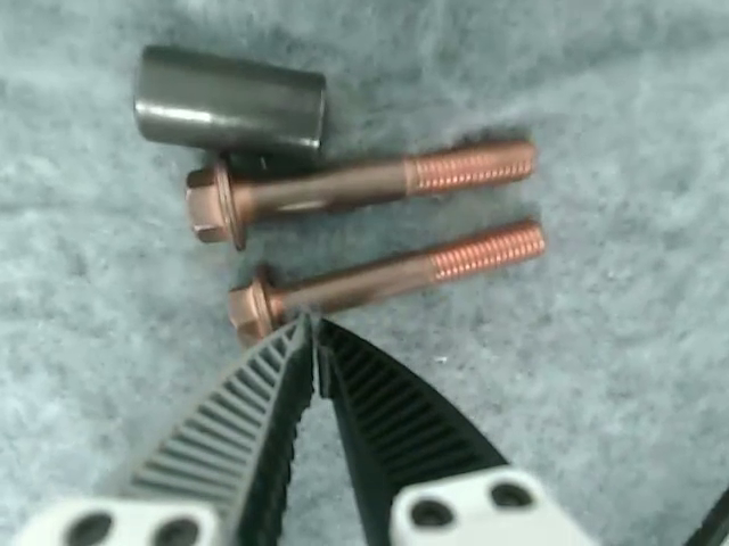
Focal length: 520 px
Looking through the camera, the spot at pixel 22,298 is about 0.14 meters away.
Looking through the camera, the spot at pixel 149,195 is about 0.13 meters away.
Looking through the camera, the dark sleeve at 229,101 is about 0.11 meters away.
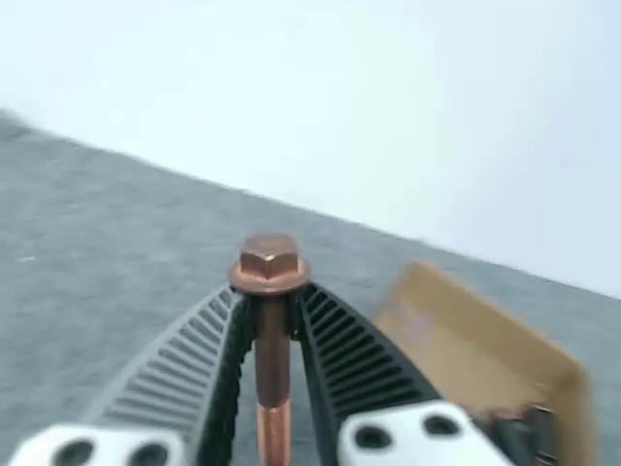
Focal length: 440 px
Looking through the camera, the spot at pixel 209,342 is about 0.10 meters away.
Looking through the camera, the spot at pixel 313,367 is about 0.09 meters away.
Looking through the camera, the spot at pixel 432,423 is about 0.08 meters away.
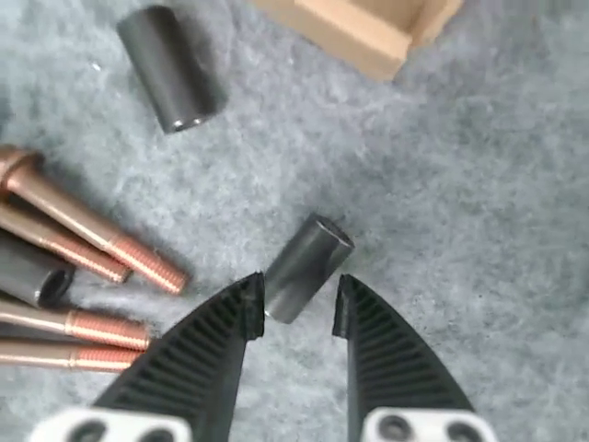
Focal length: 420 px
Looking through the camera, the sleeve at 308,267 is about 0.14 meters away.
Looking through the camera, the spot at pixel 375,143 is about 0.13 meters away.
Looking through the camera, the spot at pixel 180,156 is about 0.14 meters away.
